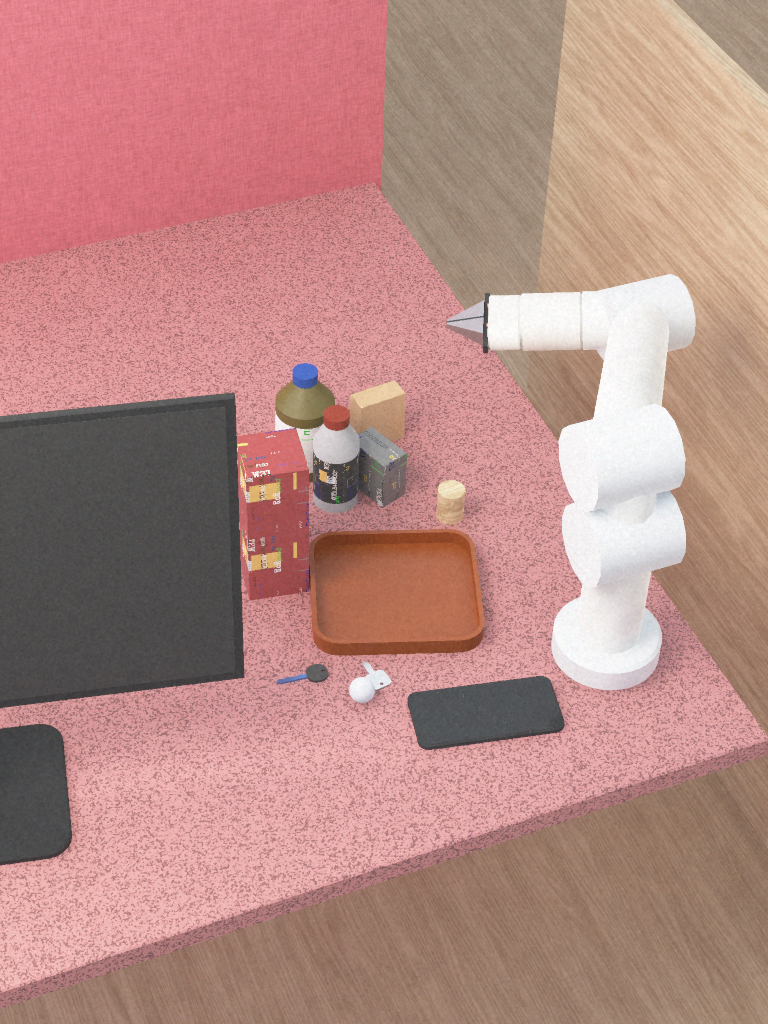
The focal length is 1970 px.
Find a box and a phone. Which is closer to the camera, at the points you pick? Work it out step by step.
Box: pixel (379, 410), depth ≈ 235.7 cm
Phone: pixel (485, 712), depth ≈ 208.8 cm
Comparison: 208.8 < 235.7
Closer to the camera: phone
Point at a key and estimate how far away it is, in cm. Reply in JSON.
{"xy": [377, 677], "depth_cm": 212.6}
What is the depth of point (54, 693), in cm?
189.9
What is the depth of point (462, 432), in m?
2.42
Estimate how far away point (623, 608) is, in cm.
206.9
